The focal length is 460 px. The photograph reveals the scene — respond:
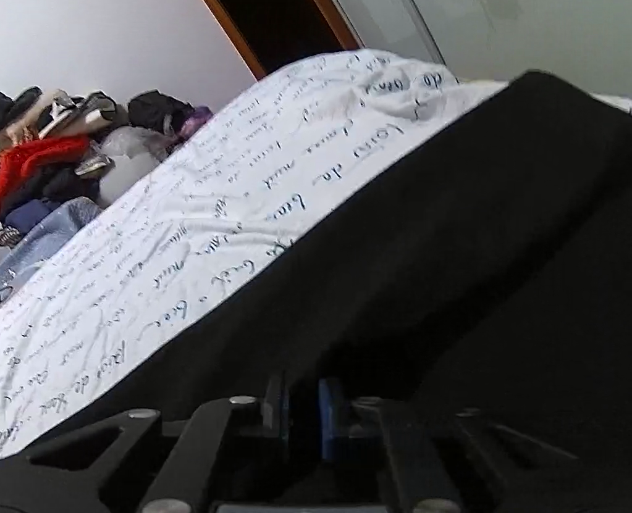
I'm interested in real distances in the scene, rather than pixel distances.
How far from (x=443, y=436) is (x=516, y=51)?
28.17 inches

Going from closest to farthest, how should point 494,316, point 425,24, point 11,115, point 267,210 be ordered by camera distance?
point 494,316
point 267,210
point 425,24
point 11,115

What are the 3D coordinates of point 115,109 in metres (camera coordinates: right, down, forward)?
(-1.173, -0.874, 2.430)

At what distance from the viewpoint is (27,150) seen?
194.2cm

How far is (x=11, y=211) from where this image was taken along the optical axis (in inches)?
78.52

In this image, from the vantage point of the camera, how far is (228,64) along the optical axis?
8.508 feet

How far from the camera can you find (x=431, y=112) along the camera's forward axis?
0.283 meters

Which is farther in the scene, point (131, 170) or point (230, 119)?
point (131, 170)

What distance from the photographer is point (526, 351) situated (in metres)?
0.128

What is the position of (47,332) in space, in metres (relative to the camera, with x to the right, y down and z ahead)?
(-0.302, 0.083, 0.450)

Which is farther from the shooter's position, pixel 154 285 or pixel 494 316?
pixel 154 285

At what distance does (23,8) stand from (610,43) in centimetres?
294.9

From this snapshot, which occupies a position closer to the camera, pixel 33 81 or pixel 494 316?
pixel 494 316

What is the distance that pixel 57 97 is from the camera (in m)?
2.179

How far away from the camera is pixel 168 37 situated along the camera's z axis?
2.416 meters

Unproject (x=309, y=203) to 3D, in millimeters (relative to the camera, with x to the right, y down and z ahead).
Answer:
(-4, -34, 293)

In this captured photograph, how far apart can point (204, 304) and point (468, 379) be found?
18.7 centimetres

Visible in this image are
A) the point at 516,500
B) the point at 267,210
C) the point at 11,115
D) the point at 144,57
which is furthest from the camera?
the point at 144,57

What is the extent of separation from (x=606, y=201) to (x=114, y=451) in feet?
0.581

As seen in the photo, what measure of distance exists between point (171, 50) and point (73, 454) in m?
2.823

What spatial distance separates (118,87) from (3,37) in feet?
2.847

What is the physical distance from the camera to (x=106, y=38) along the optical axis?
231.1cm

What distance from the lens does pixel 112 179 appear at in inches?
84.03
